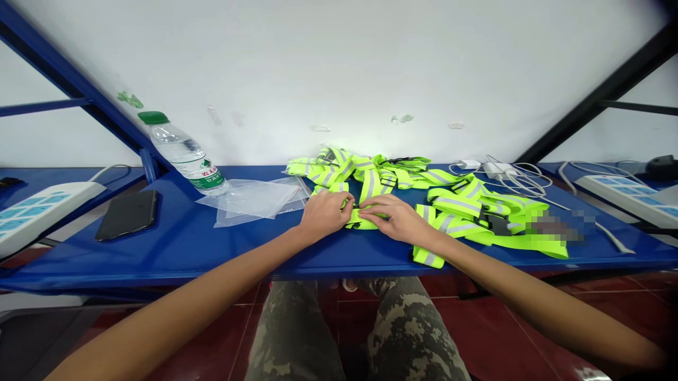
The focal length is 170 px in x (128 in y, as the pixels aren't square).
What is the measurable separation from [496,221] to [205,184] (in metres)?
0.599

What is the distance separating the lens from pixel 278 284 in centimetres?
46.7

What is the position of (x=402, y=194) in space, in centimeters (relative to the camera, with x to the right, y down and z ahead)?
(16.5, 1.0, 43.3)

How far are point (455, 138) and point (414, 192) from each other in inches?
11.55

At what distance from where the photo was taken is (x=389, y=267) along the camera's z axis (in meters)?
0.279

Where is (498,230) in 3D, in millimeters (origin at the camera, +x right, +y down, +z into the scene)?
(292, 95, 303)

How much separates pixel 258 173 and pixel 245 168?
4.4 cm

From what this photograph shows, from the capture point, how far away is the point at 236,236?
0.631 metres

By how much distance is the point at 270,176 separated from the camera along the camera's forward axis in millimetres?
544

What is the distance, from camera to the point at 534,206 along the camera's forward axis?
0.335 metres

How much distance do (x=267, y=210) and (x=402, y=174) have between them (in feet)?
1.187

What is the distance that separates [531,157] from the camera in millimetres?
539

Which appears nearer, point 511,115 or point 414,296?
point 414,296

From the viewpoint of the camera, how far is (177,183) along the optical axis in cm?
56.1

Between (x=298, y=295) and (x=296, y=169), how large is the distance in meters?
0.437

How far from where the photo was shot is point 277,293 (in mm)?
442

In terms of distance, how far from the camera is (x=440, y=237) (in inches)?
9.70

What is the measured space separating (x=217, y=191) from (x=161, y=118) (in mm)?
202

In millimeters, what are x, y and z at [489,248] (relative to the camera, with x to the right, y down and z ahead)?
(271, 138, 299)
